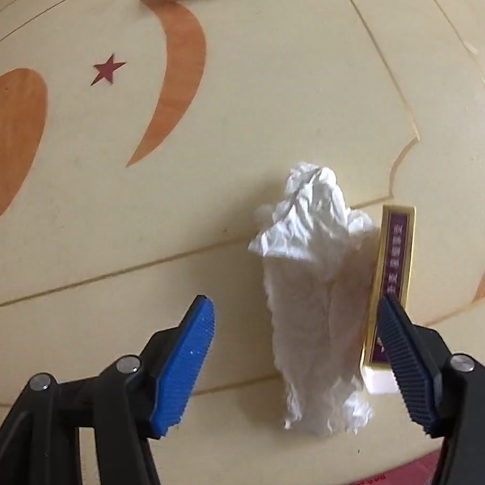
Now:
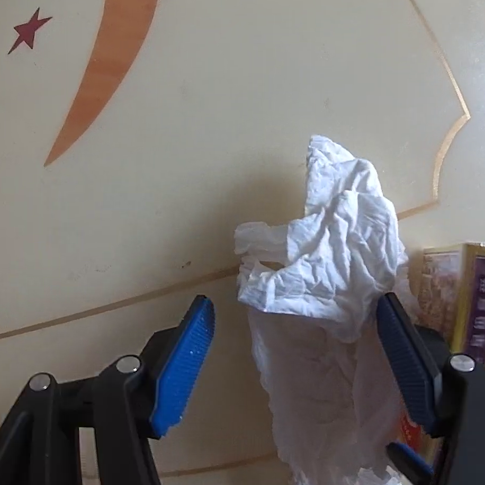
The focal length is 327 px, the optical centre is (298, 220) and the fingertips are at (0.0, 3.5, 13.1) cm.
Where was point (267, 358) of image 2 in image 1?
[272, 288]
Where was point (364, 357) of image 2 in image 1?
[337, 294]
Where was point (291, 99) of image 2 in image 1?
[294, 130]
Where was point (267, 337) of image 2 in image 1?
[272, 274]
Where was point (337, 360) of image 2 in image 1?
[320, 298]
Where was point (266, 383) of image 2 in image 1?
[271, 306]
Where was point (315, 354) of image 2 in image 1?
[304, 294]
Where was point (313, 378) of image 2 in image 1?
[302, 314]
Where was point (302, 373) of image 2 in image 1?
[295, 309]
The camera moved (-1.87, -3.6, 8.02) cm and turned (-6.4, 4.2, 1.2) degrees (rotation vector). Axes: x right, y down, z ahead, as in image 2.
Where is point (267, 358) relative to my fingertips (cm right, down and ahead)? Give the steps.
Same point in image 1: (272, 288)
Lens distortion: too large to triangulate
Estimated depth ≈ 12.6 cm
Right of the camera ≈ -1.3 cm
Down from the camera ≈ 5.7 cm
From the fingertips = (right, down, depth) - fingertips = (-1.3, 5.7, 12.6) - (0.0, 3.5, 13.1) = (-1.3, 2.2, -0.5) cm
Is that point where the fingertips would close? no
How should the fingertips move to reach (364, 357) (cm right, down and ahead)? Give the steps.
Same point in image 1: (337, 294)
Lens distortion: too large to triangulate
Estimated depth ≈ 11.8 cm
Right of the camera ≈ 2.6 cm
Down from the camera ≈ 5.3 cm
From the fingertips = (right, down, depth) - fingertips = (2.6, 5.3, 11.8) - (0.0, 3.5, 13.1) = (2.6, 1.8, -1.3) cm
Is that point where the fingertips would close? maybe
